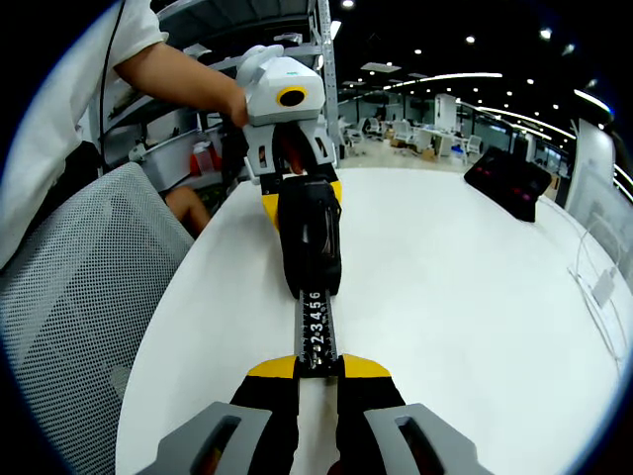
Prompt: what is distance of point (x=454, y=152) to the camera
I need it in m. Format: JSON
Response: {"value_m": 3.375}

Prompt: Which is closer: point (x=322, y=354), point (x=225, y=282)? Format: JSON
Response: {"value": "point (x=322, y=354)"}

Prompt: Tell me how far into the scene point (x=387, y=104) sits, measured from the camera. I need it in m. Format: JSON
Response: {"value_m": 4.295}

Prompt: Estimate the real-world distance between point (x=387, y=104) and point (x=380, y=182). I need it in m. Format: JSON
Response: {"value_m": 5.635}

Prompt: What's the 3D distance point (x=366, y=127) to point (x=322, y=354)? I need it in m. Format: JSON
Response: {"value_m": 5.596}

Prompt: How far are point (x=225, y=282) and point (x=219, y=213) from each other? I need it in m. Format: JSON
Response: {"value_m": 0.189}

